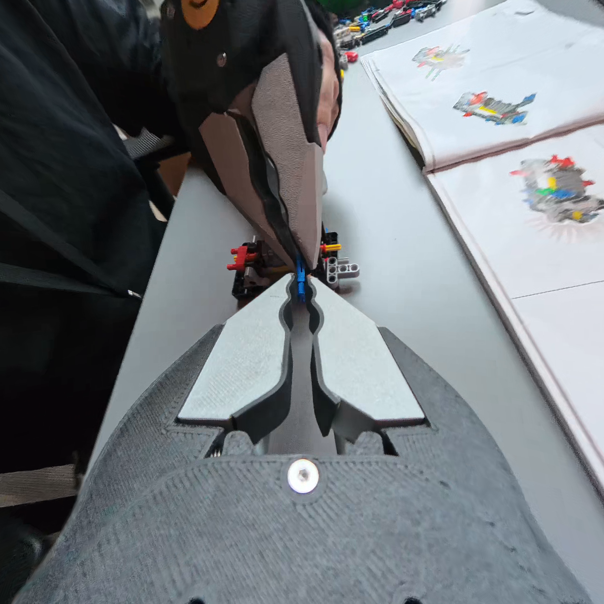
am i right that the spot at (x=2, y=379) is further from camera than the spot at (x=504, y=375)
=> Yes
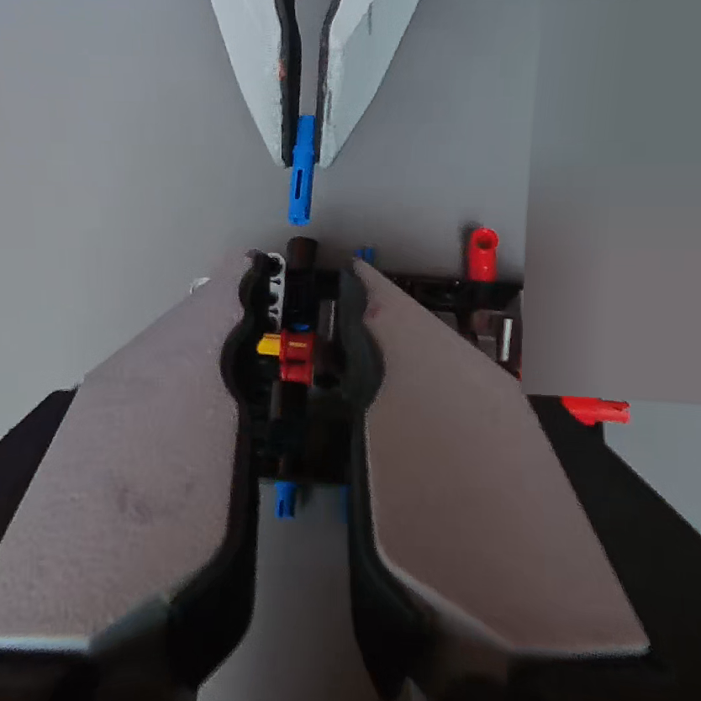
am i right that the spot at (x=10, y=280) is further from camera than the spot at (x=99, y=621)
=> Yes
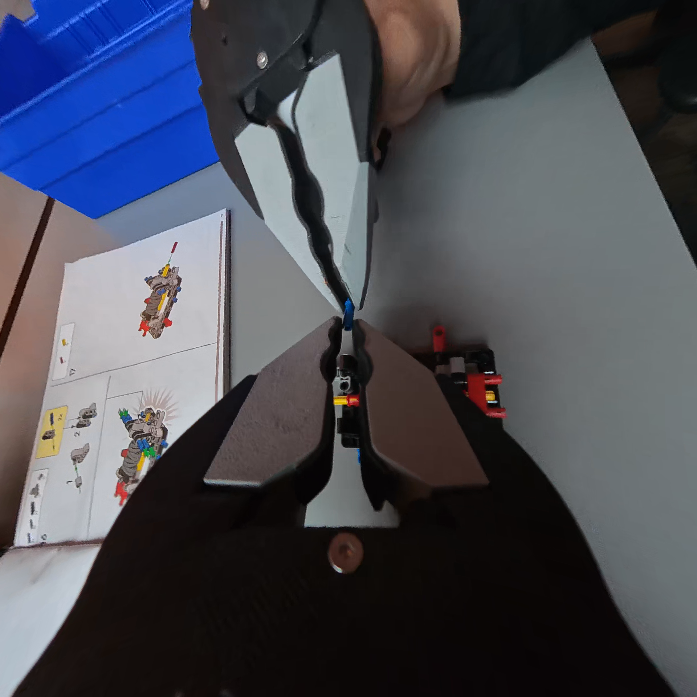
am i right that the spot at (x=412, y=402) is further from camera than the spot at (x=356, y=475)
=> No
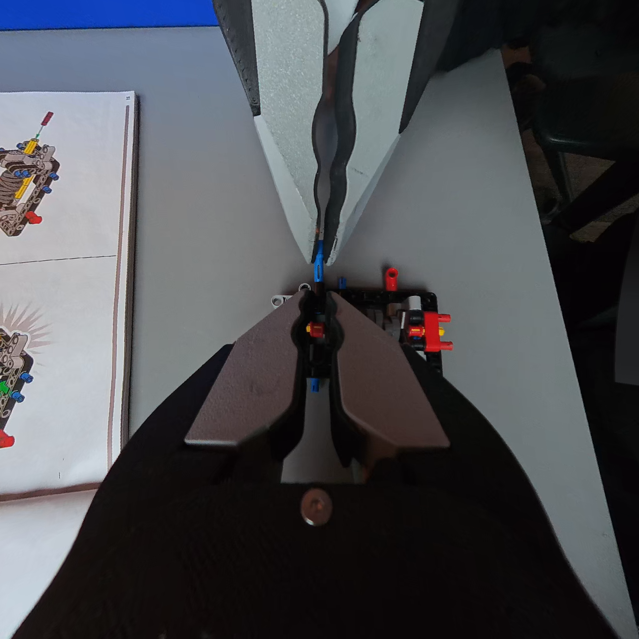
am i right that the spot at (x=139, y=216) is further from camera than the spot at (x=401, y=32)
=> Yes
